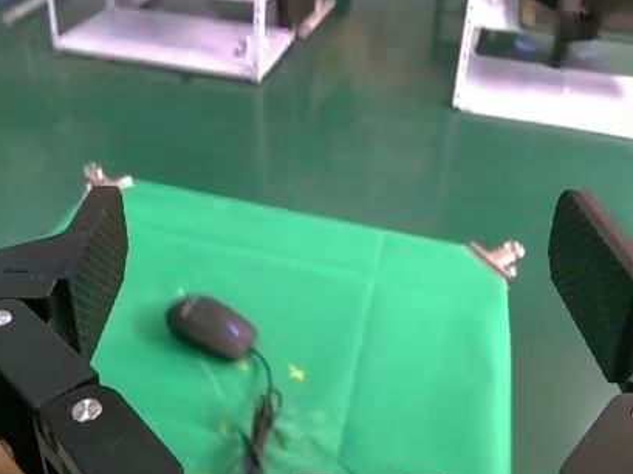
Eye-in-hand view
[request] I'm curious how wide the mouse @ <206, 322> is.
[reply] 5.2 cm
